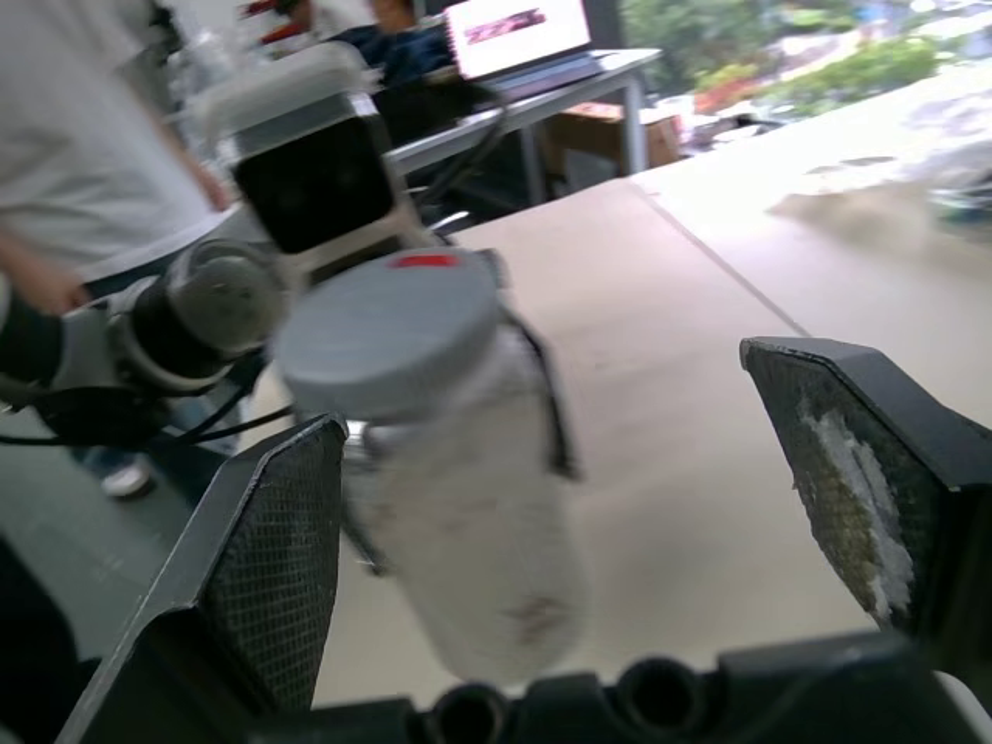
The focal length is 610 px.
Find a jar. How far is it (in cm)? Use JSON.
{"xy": [458, 510], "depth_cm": 12.9}
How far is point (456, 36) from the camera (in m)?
1.26
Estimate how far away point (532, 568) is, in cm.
15.0
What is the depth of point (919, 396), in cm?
6.7
